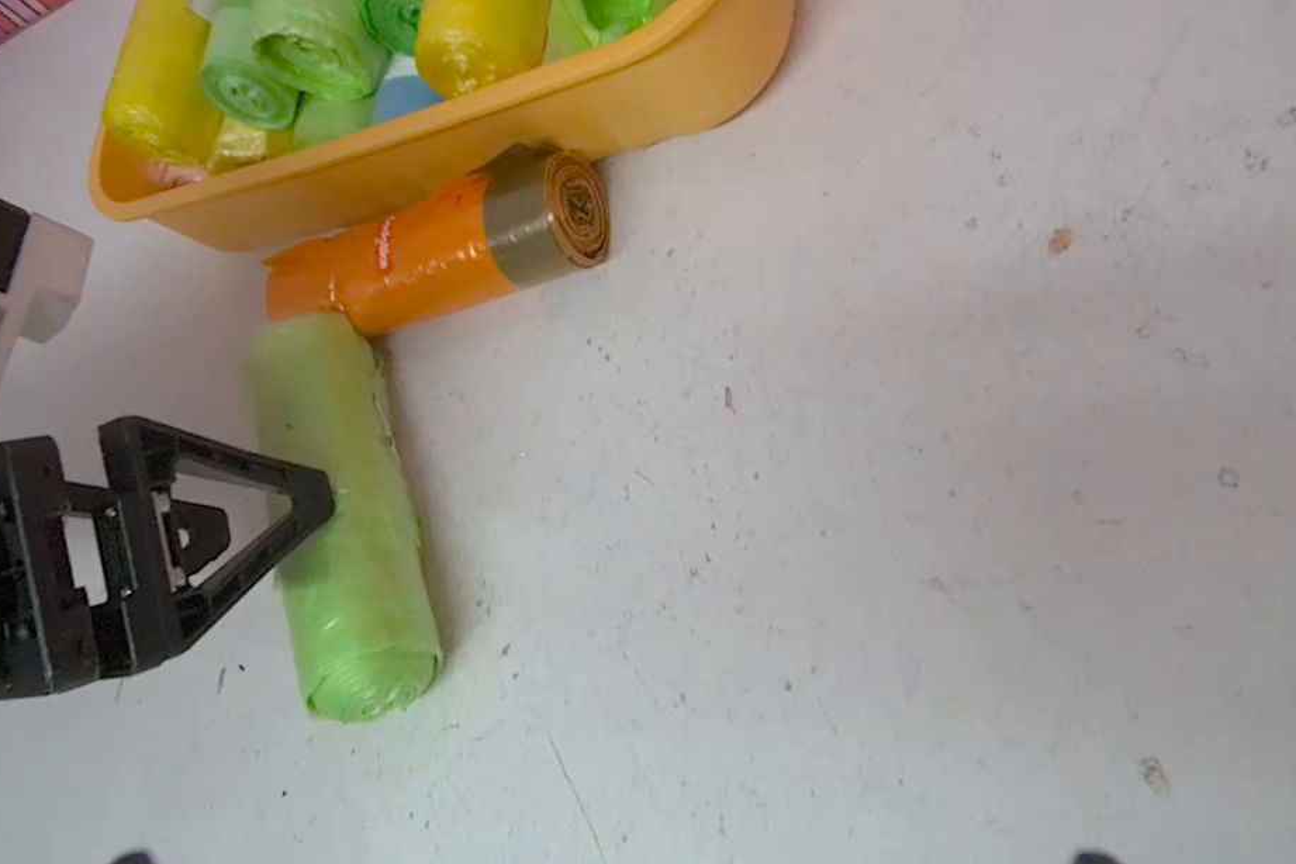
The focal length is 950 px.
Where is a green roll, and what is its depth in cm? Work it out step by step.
Position in the image: (349, 577)
Opposite edges: (307, 316), (377, 715)
Apparent span = sqrt((377 - 307)^2 + (715 - 316)^2) = 405 px
Actual span: about 14.7 cm
Depth = focal length * actual span / apparent span = 950 * 14.7 / 405 = 34.5 cm
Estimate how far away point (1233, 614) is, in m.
0.231
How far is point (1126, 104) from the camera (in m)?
0.288
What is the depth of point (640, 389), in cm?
34.5
